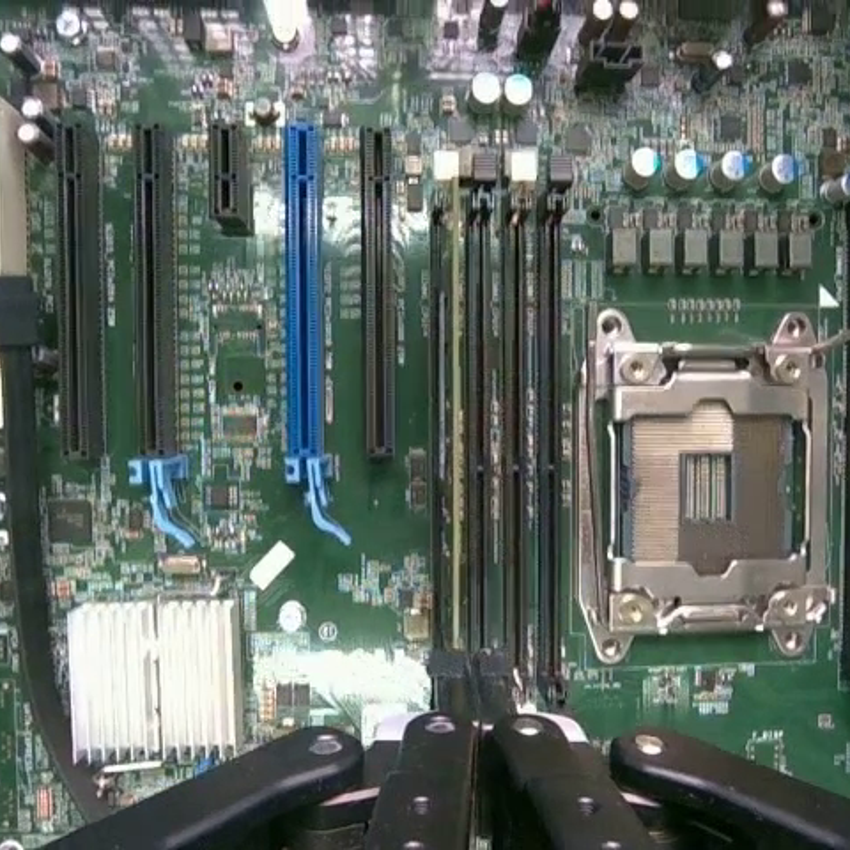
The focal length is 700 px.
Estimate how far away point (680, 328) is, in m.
0.205
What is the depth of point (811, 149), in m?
0.206
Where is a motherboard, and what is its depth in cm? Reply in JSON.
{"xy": [241, 406], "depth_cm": 19.8}
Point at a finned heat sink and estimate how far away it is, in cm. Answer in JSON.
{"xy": [153, 673], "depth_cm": 18.9}
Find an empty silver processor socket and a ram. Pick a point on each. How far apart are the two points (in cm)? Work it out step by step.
Empty silver processor socket: at (703, 479), depth: about 20.4 cm
Ram: at (455, 443), depth: about 20.0 cm
Gap in the image plane: about 7.4 cm
Depth gap = 20.4 - 20.0 = 0.4 cm
Straight-line distance = sqrt(gap in the image plane^2 + depth gap^2) = sqrt(7.4^2 + 0.4^2) = 7.4 cm
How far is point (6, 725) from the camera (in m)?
0.196
